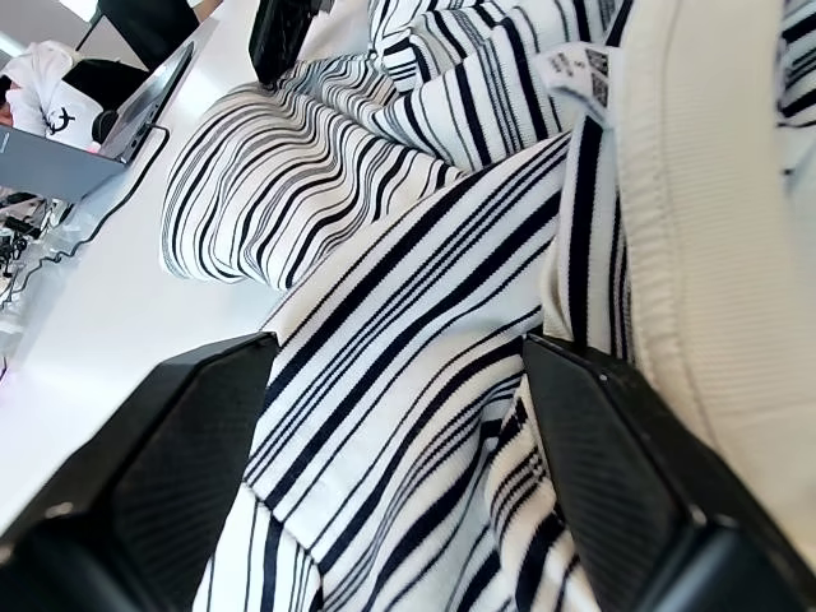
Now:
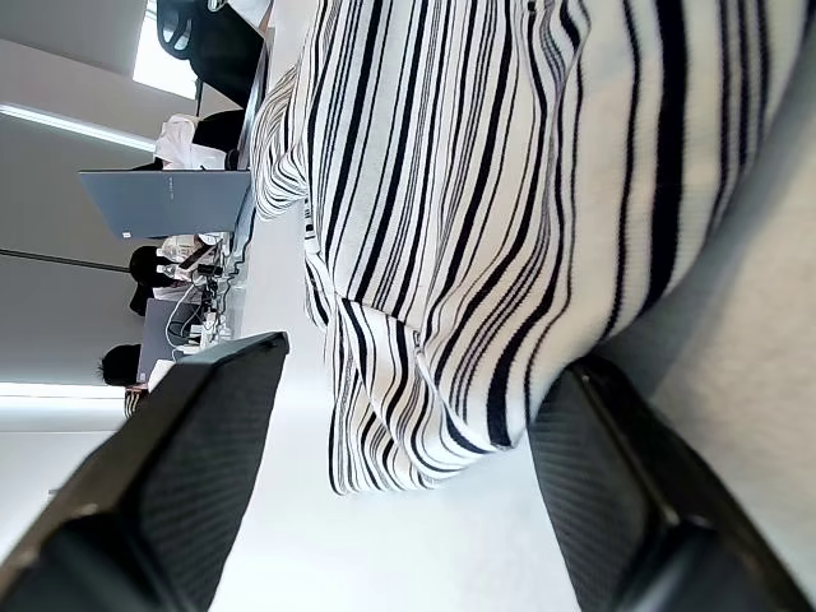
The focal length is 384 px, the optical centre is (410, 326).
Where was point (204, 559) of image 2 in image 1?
on the gripper
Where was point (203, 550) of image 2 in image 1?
on the gripper
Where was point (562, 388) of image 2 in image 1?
on the gripper
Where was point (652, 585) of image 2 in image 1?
on the gripper
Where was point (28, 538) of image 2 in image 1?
on the gripper
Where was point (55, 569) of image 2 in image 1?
on the gripper
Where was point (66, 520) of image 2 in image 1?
on the gripper
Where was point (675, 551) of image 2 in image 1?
on the gripper
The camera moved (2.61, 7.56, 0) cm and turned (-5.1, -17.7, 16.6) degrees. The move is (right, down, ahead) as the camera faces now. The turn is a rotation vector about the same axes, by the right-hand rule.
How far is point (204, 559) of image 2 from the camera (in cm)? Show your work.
Same point in image 1: it moves with the camera, so can't triangulate
Estimated depth ≈ 6.6 cm
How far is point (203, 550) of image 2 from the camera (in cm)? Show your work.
Same point in image 1: it moves with the camera, so can't triangulate
Estimated depth ≈ 6.6 cm
